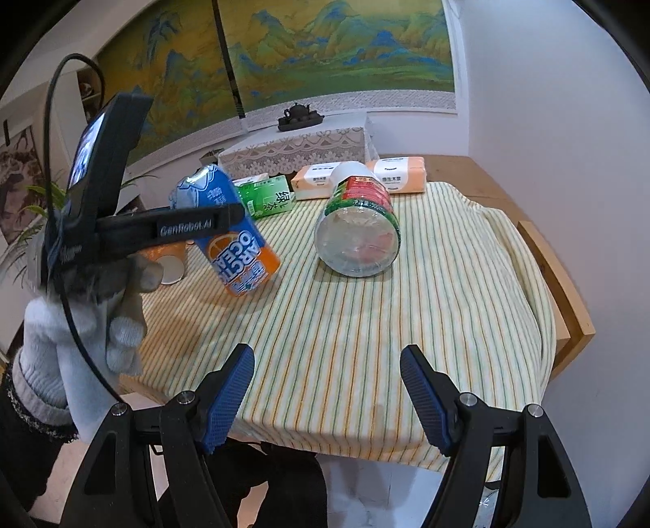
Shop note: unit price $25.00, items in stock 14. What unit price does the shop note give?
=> The shop note gives a unit price of $25.00.
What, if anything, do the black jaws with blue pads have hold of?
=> The jaws aren't holding or touching anything.
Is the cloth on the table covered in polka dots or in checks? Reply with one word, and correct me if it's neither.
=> Striped
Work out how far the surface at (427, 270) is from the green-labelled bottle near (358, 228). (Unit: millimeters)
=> About 96 millimetres apart.
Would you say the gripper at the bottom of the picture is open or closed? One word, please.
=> Open
